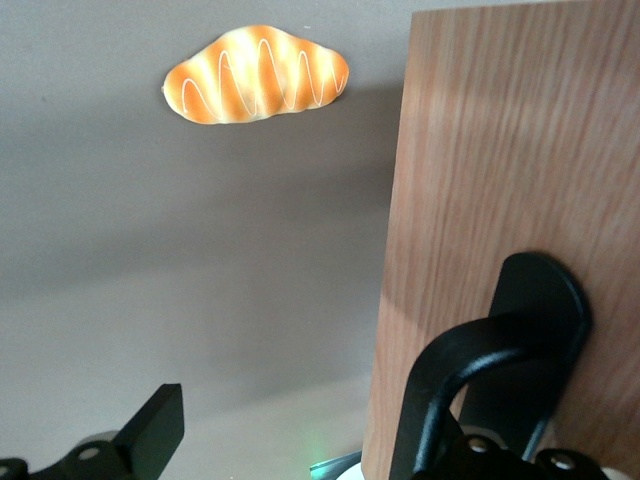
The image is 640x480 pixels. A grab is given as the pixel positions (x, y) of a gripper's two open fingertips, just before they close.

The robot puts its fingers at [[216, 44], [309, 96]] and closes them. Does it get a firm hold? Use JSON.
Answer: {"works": false, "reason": "too_narrow"}

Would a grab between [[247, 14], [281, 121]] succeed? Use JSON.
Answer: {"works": true}

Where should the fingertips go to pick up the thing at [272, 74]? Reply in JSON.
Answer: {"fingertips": [[244, 8], [269, 128]]}

